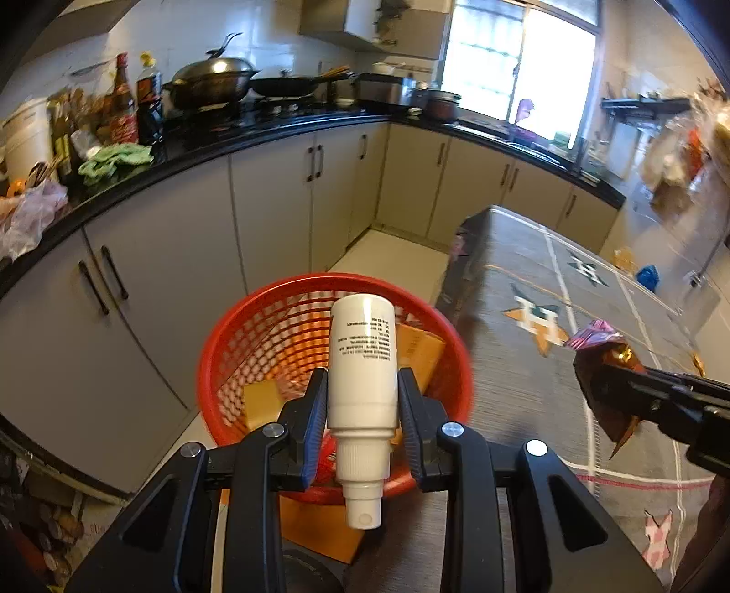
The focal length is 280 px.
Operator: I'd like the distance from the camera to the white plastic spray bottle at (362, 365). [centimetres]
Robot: I'd say 10.7 cm.
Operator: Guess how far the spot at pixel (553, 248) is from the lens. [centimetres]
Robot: Its depth is about 43.4 cm.
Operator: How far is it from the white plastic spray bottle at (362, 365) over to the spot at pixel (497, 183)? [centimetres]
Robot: I'd say 157.4 cm.
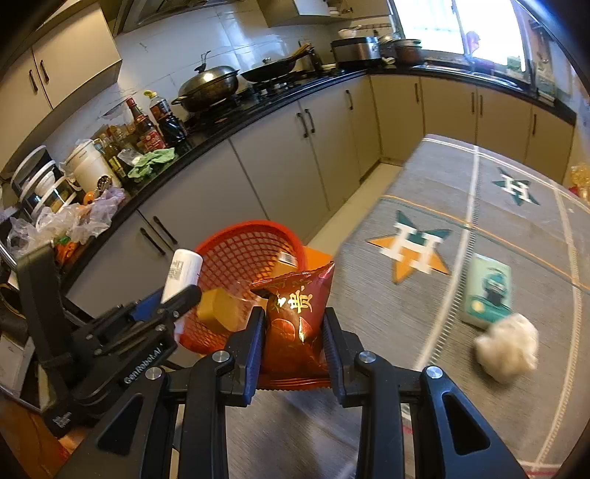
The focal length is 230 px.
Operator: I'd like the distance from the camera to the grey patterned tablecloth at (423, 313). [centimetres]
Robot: I'd say 18.5 cm.
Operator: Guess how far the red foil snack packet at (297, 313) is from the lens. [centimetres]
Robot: Its depth is about 10.7 cm.
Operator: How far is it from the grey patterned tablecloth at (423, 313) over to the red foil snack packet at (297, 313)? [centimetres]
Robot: I'd say 14.9 cm.
